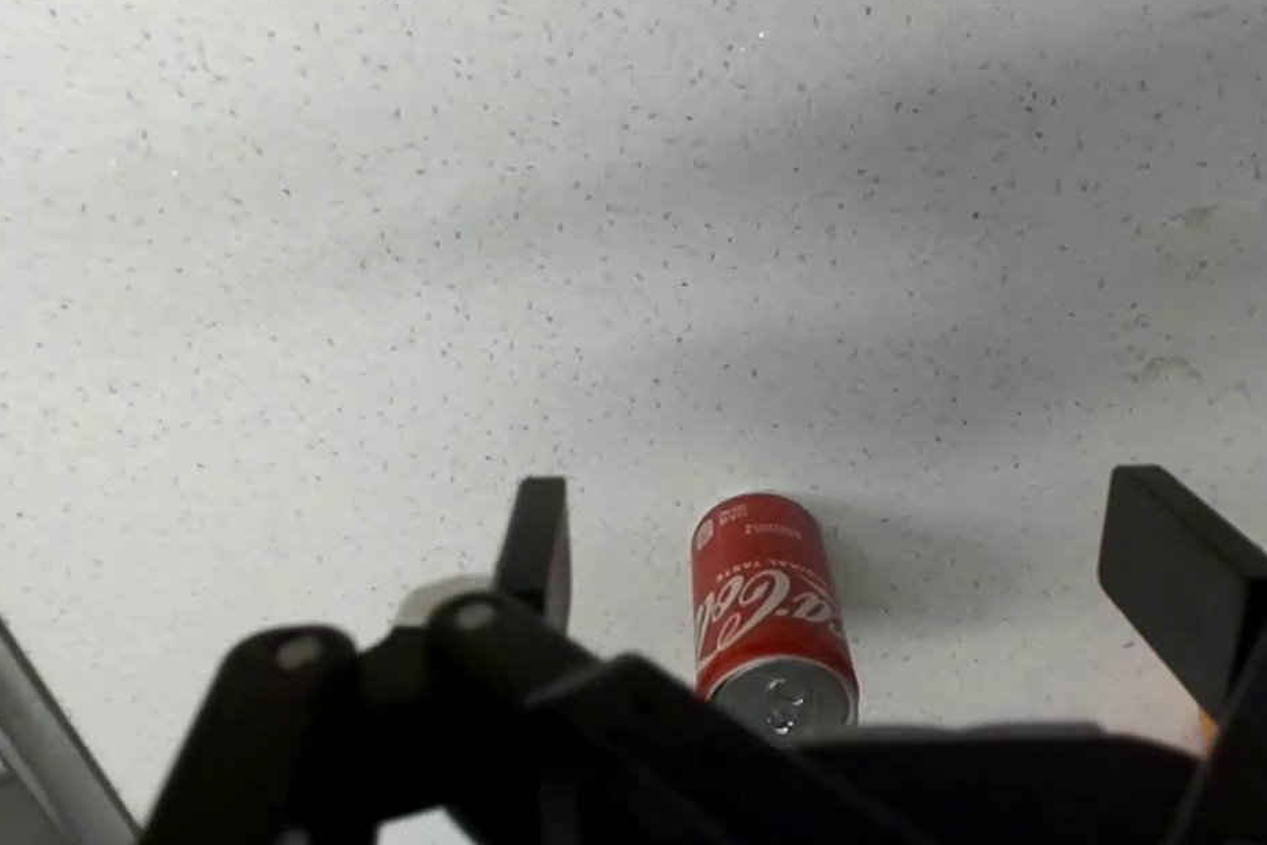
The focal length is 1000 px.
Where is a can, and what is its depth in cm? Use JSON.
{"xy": [769, 586], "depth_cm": 36.2}
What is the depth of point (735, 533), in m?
0.399
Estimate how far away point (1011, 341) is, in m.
0.390
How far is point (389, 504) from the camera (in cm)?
43.0
